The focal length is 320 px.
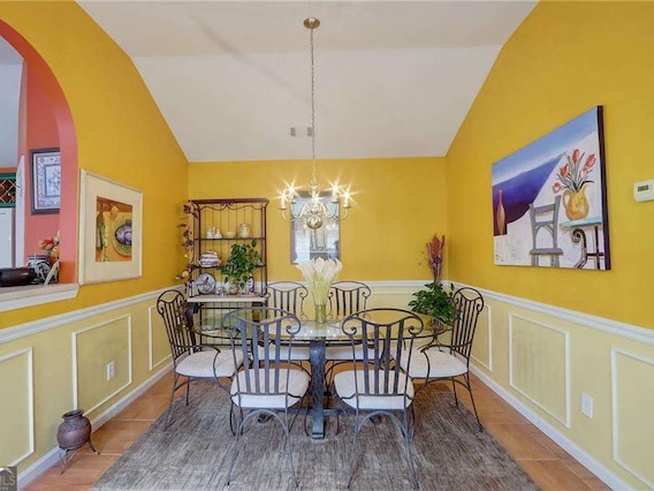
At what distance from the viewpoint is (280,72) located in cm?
310

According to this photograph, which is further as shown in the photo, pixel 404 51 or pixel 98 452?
pixel 404 51

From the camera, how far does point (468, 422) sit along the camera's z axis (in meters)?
2.51

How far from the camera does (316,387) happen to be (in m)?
2.31

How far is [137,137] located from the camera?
2.96 meters

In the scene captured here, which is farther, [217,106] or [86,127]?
[217,106]

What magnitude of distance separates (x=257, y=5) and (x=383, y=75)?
138cm

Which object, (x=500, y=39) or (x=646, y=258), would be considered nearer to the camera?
(x=646, y=258)

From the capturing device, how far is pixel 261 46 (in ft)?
9.27

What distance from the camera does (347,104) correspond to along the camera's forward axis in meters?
3.48

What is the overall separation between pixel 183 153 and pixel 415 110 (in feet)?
9.51

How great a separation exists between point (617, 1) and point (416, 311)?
3.00m

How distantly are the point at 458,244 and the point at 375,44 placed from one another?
2374 mm

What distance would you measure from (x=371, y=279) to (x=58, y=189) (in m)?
3.38

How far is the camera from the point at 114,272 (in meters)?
2.58

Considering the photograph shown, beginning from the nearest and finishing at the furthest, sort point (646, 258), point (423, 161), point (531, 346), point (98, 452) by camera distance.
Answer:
point (646, 258) < point (98, 452) < point (531, 346) < point (423, 161)

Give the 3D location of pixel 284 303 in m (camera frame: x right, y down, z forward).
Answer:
(-0.57, 0.77, 4.19)

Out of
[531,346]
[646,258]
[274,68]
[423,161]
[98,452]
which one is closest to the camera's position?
[646,258]

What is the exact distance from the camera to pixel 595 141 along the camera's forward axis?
193cm

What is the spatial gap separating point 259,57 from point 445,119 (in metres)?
2.13

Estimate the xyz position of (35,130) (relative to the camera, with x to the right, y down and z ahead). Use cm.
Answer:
(-231, -91, 241)

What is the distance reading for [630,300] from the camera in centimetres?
175

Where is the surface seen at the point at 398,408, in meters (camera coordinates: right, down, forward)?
(0.42, 0.97, 1.92)
